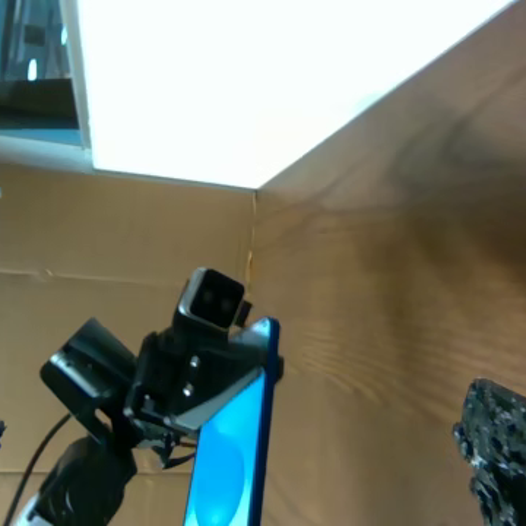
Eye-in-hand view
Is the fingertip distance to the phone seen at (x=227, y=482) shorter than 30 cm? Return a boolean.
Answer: true
